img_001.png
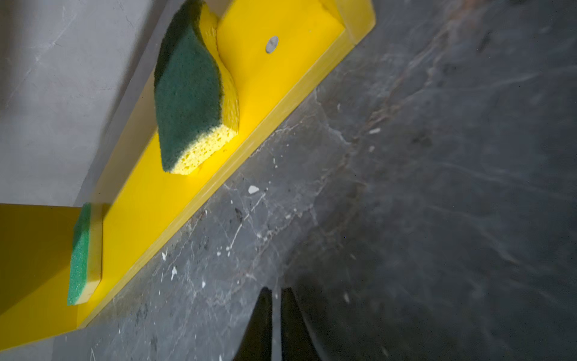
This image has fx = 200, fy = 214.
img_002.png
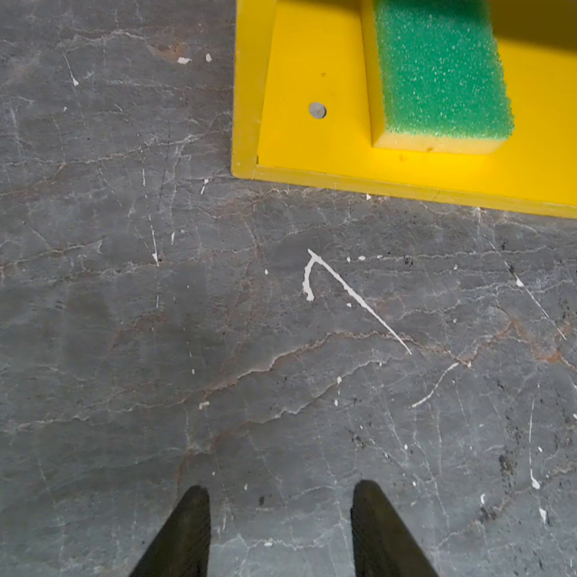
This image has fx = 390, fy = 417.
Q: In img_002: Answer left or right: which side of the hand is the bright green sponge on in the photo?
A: Right.
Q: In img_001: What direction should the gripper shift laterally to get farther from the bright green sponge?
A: Right.
